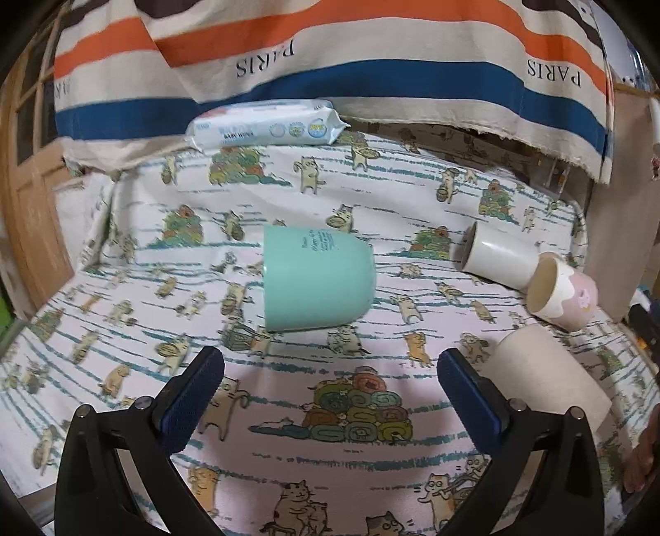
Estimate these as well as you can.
[request] Is point 438,422 located more distant from the camera compared to point 215,135? Return a boolean.
[reply] False
[request] Point 313,447 nearer to the lens than point 465,233? Return a boolean.
[reply] True
[request] Point 307,428 or point 223,275, which one's closer?
[reply] point 307,428
[request] Range to point 296,314? Give it in m. Just the number.
[reply] 0.192
[request] How far are point 307,428 and point 296,314 from each other? Give it in m. Just the number.
[reply] 0.086
[request] How far is point 215,135 to point 438,422? Give it in m. Just the number.
[reply] 0.390
